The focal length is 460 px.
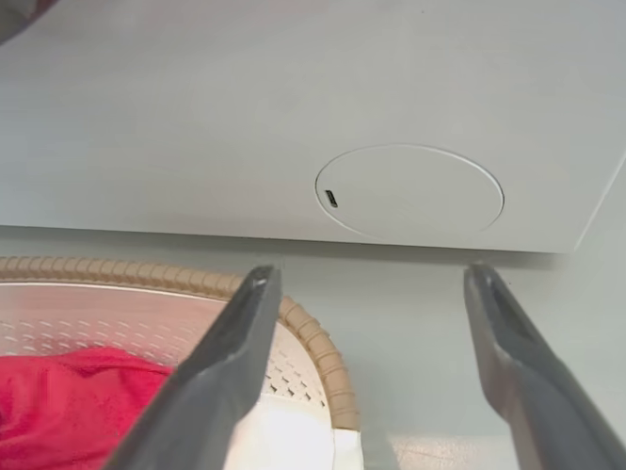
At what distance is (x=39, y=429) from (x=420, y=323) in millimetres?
222

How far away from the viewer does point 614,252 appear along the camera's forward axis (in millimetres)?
305

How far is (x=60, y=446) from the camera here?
247mm

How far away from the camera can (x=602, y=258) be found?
0.305 meters

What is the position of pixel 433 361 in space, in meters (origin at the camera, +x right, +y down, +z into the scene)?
(0.079, 0.083, 0.292)

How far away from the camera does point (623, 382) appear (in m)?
0.259

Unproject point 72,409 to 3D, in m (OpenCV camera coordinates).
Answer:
(-0.124, 0.091, 0.253)

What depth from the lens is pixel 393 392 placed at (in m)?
0.279

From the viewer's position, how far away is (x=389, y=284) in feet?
1.053

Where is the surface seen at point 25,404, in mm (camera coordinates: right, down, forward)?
(-145, 87, 250)

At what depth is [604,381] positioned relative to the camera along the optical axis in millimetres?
264

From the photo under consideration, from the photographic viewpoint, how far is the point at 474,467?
0.254 meters

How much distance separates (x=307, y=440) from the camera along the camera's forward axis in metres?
0.278
